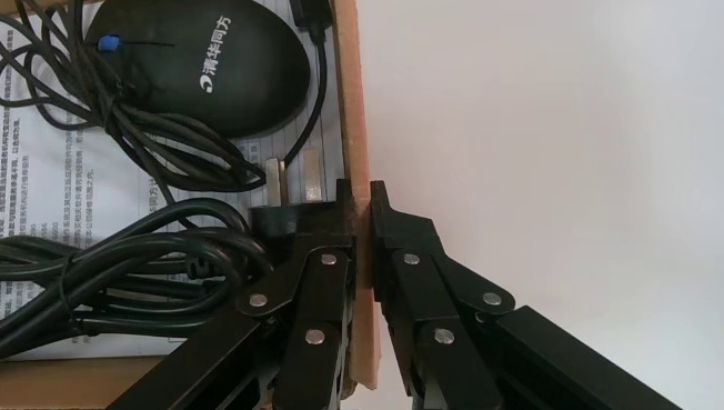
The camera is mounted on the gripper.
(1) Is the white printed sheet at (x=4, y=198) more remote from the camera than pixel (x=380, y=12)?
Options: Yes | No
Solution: No
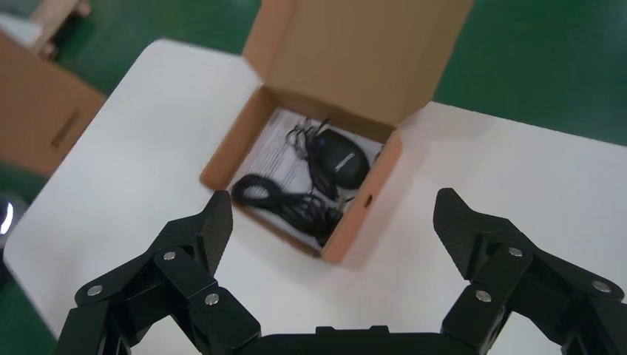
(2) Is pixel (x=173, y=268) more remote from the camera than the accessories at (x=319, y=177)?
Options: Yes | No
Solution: No
